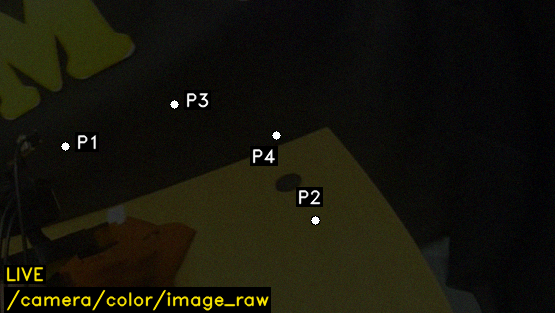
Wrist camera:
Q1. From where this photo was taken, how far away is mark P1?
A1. 26.1 inches

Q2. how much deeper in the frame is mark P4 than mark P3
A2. 4.3 inches

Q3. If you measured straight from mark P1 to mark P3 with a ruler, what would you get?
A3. 11.0 inches

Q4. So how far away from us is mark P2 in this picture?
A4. 23.0 inches

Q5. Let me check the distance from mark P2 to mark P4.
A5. 11.6 inches

